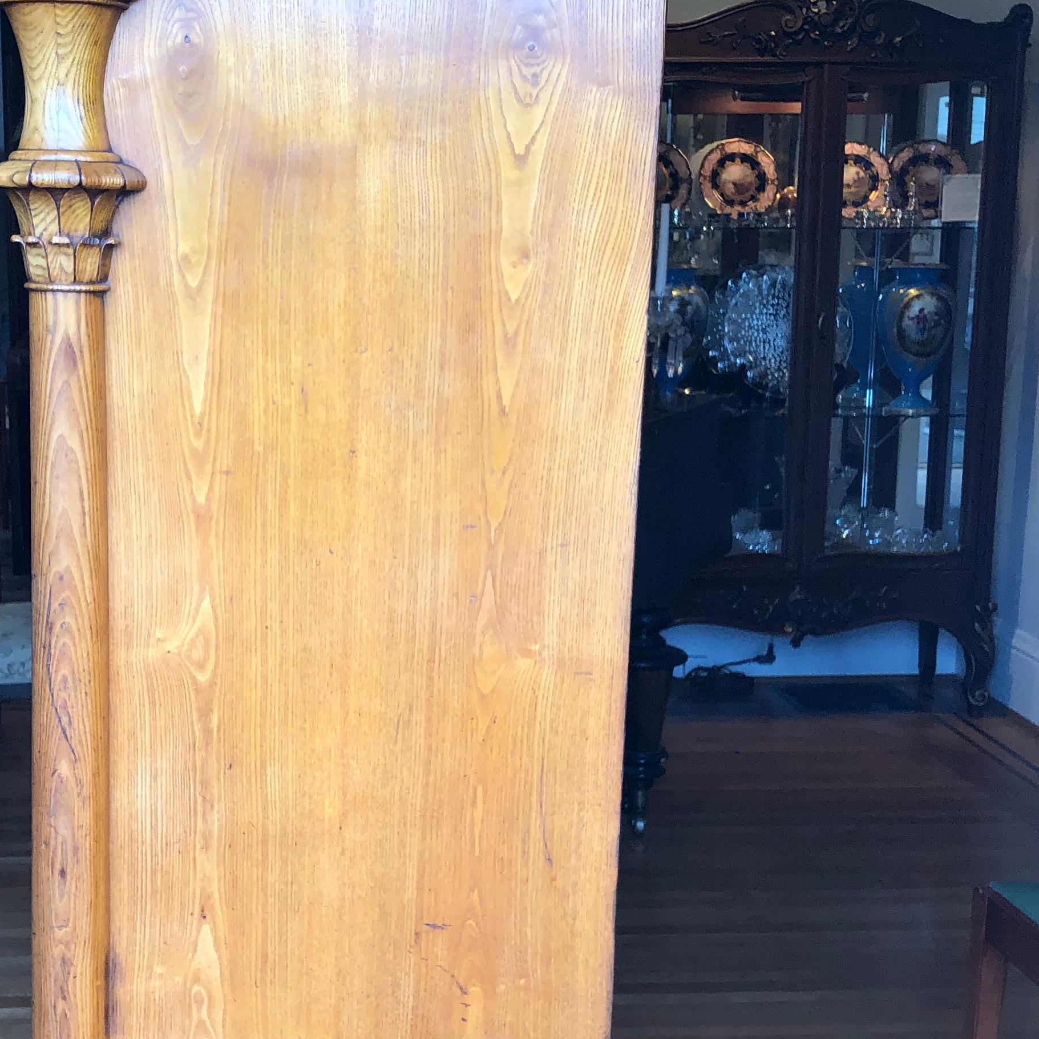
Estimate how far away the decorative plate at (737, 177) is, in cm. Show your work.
Edge pixels: (734, 136), (734, 218)
True span ~ 22.6 cm
Span in the image = 218 - 136 = 82 px
Focal length ~ 1910 px
Depth = focal length * true span / span in the image = 1910 * 22.6 / 82 = 526.4 cm
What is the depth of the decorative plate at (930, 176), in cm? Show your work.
Edge pixels: (889, 169), (967, 169)
True span ~ 21.8 cm
Span in the image = 967 - 889 = 78 px
Depth = focal length * true span / span in the image = 1910 * 21.8 / 78 = 533.8 cm
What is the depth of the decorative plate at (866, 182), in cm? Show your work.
Edge pixels: (850, 141), (850, 214)
True span ~ 20.4 cm
Span in the image = 214 - 141 = 73 px
Depth = focal length * true span / span in the image = 1910 * 20.4 / 73 = 533.8 cm
